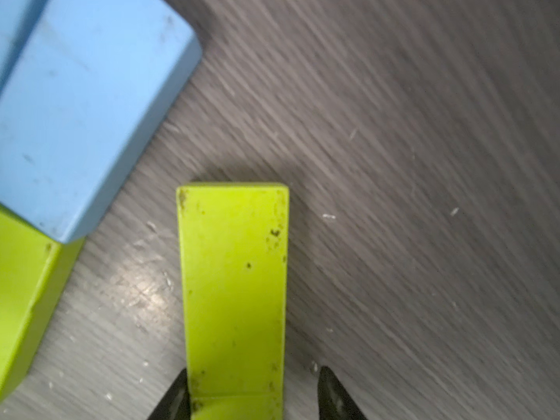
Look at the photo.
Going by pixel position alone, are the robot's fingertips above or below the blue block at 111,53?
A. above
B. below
B
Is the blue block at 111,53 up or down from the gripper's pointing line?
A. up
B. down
A
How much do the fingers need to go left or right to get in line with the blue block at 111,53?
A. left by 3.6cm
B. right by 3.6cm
A
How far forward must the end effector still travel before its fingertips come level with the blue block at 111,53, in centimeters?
0.9cm
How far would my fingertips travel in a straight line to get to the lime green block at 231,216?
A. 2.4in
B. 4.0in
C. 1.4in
A
